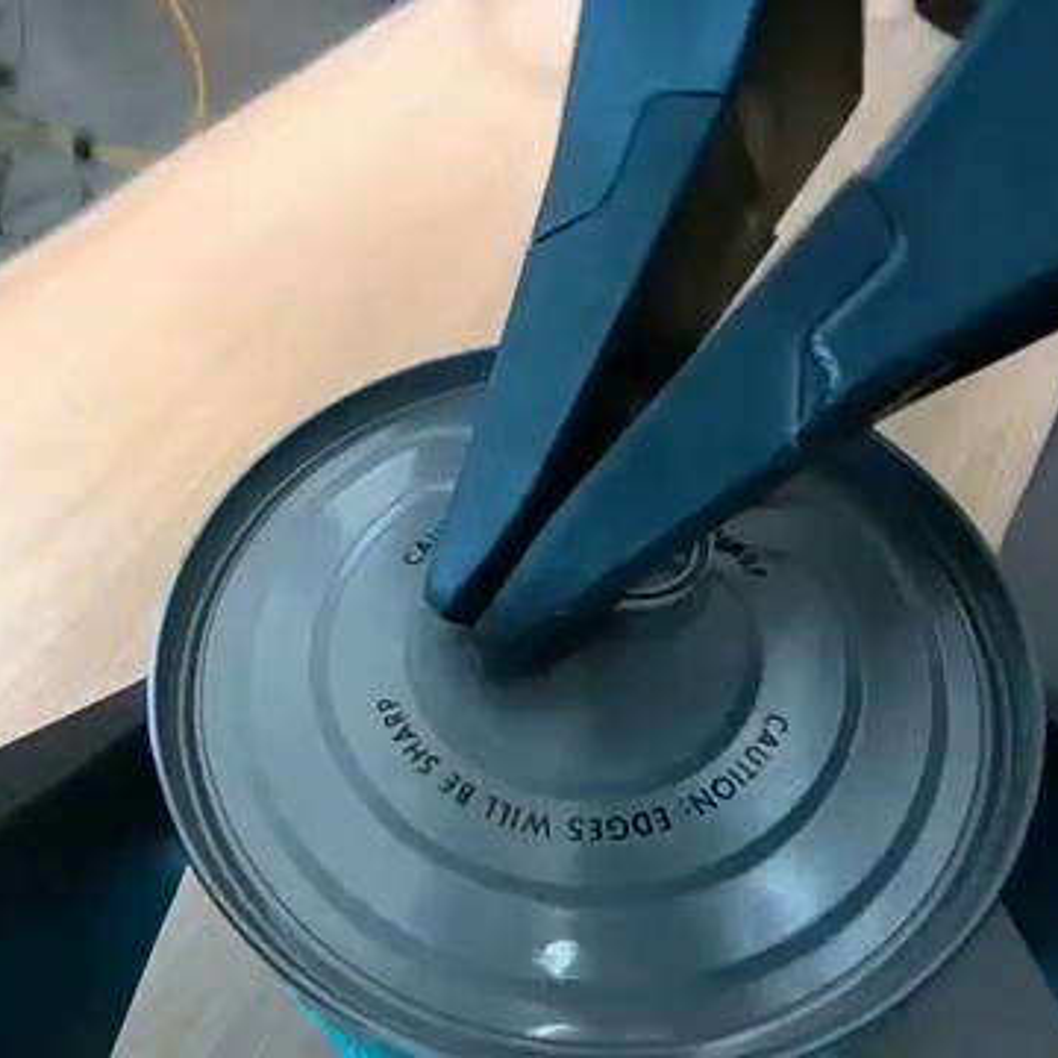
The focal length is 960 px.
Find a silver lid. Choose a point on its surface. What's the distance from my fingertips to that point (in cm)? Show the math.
Where the fingertips would meet: pixel (581, 705), depth ~ 11.0 cm
Silver lid: pixel (603, 771), depth ~ 8.5 cm
Forward = object depth - fingertip depth = 8.5 - 11.0 = -2.5 cm
Right of the fingertips ~ 0.0 cm
Down from the fingertips ~ 0.2 cm
Total distance = sqrt(forward**2 + right**2 + down**2) = sqrt((-2.5)**2 + 0.0**2 + 0.2**2) = 2.5 cm
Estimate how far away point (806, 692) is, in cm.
8.7
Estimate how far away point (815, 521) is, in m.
0.10
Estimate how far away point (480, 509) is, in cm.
9.6
